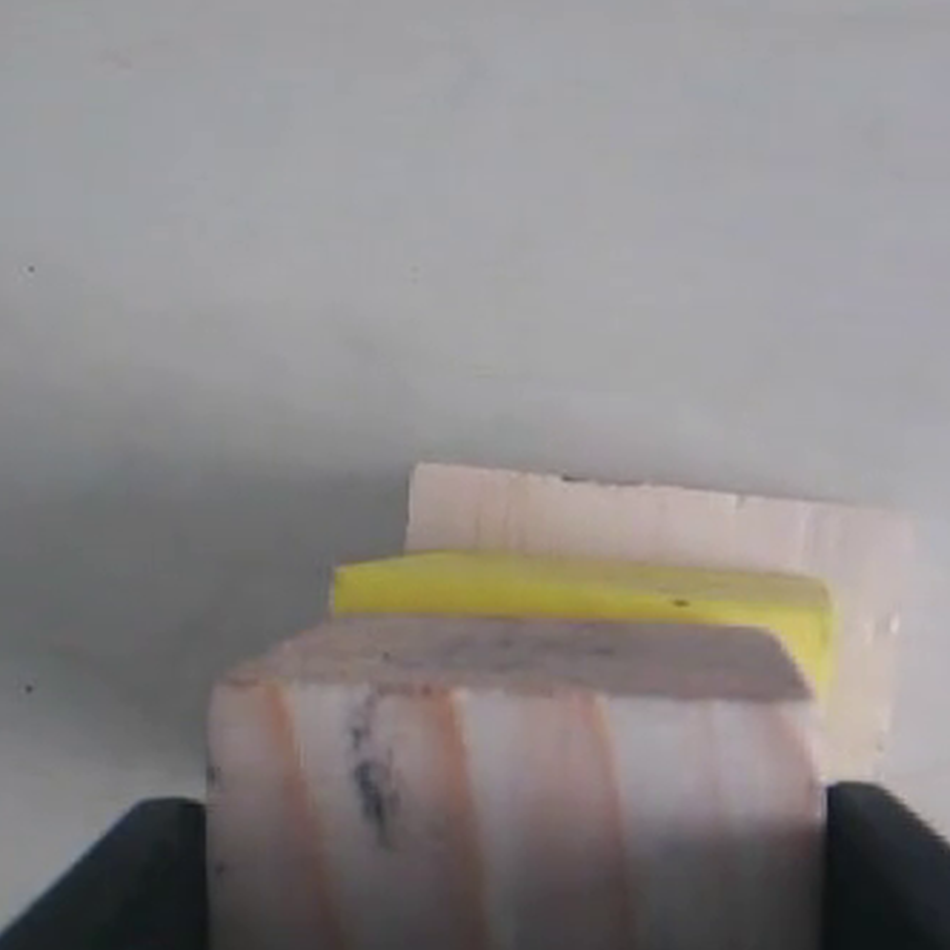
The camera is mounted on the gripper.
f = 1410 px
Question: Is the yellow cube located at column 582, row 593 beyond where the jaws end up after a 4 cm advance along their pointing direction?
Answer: yes

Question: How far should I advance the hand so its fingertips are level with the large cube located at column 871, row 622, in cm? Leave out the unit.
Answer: 9.4

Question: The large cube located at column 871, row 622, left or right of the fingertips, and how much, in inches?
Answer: right by 2.3

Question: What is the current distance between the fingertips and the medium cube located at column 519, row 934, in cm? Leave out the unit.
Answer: 1.0

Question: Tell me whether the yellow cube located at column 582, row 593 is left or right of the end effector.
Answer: right

